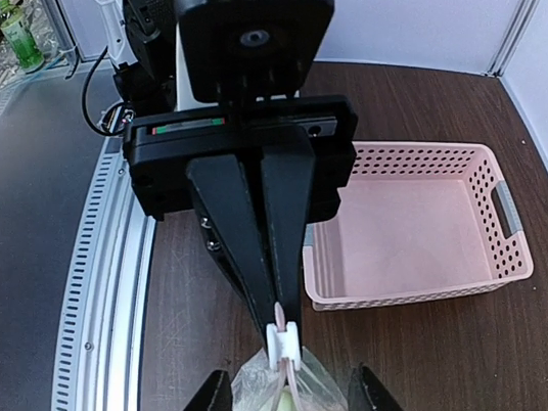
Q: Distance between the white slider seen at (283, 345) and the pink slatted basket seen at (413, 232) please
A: They're about 41.0 cm apart.
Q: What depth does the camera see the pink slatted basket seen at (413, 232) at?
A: The pink slatted basket seen at (413, 232) sits about 46.6 cm away.
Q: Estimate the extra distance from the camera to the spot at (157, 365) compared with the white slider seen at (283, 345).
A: By about 27.7 cm.
